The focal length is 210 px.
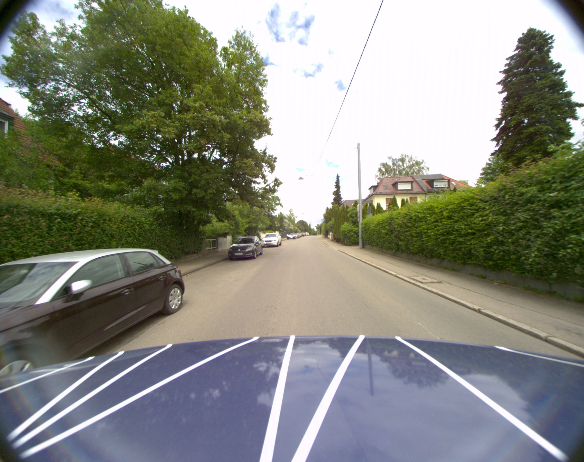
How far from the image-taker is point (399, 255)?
1115cm

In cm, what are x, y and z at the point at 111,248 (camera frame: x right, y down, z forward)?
(-579, 50, 654)

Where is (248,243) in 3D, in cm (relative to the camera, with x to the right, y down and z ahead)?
(-290, 69, 1335)

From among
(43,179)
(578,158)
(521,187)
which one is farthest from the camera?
(43,179)

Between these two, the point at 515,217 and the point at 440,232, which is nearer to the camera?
the point at 515,217

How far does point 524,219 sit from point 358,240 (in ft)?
56.3

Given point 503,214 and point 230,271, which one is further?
point 230,271

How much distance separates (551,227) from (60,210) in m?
11.3

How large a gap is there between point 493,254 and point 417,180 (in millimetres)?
37071

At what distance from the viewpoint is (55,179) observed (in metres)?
6.70

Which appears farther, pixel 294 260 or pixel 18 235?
pixel 294 260

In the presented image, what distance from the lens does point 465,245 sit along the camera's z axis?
6.22 meters

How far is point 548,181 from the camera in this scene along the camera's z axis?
169 inches

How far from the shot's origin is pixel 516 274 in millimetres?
4974

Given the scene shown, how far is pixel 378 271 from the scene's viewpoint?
871cm

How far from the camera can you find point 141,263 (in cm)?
371

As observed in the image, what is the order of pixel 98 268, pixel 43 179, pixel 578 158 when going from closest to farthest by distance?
pixel 98 268, pixel 578 158, pixel 43 179

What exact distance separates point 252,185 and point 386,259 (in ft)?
33.5

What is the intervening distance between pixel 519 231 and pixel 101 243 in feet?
36.4

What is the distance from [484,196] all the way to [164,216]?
486 inches

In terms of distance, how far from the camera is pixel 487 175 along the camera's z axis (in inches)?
1430

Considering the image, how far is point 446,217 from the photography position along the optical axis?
6980 millimetres

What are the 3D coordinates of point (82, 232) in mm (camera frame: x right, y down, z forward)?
(-6034, -16, 5875)
